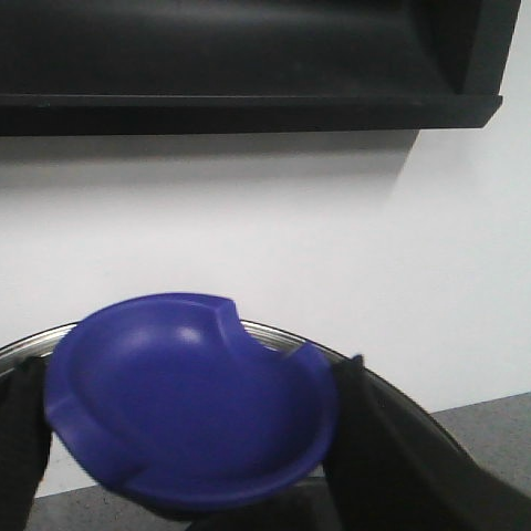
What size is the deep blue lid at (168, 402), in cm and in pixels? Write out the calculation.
True span ≈ 5.5 cm
Opposite edges: (45, 402), (335, 402)
Span in pixels = 335 − 45 = 290 px
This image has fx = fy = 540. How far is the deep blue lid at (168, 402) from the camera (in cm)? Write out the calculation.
Distance from the camera = focal length × true span ÷ span in pixels = 540 × 5.5 ÷ 290 = 10.2 cm
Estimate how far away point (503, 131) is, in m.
0.479
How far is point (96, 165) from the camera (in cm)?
38.0
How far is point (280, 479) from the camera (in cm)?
9.2
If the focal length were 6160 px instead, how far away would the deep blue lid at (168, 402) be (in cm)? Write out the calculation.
Distance from the camera = focal length × true span ÷ span in pixels = 6160 × 5.5 ÷ 290 = 116.8 cm
